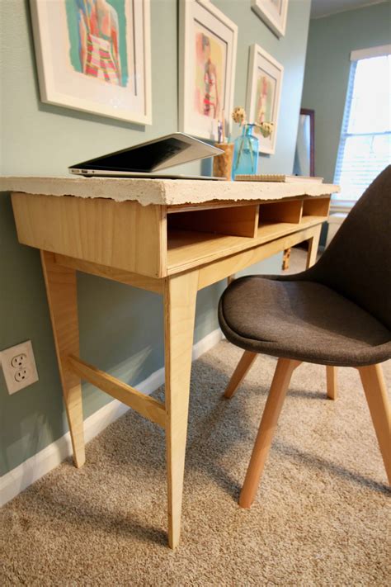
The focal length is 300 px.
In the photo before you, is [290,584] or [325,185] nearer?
[290,584]

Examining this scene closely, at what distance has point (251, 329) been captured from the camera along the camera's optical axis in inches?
26.6

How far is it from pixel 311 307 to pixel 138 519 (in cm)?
70

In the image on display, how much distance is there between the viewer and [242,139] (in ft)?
3.76

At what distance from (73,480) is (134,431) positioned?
0.74ft

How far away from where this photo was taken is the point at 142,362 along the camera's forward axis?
113 centimetres

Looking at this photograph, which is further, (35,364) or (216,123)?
(216,123)

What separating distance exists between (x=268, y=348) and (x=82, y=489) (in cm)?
65

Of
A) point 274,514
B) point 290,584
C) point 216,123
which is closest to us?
point 290,584

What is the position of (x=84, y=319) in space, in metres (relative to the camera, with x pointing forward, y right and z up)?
(0.87, -0.32, -0.07)

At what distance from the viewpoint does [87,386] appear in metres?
0.94

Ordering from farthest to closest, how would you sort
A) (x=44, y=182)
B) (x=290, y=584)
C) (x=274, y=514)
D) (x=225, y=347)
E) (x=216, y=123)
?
(x=225, y=347), (x=216, y=123), (x=274, y=514), (x=290, y=584), (x=44, y=182)

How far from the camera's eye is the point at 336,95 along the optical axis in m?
3.23

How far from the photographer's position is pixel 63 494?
0.81m

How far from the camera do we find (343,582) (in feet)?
2.11

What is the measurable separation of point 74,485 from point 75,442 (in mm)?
107

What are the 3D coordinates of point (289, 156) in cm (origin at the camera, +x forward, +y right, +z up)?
(192, 59, 87)

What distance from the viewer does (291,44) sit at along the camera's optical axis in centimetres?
161

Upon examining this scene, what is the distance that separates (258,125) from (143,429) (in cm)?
133

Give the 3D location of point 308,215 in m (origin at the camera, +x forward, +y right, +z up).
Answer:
(1.28, 0.48, 0.33)

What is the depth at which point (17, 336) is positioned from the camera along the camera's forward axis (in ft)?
2.39

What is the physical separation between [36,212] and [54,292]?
202 millimetres
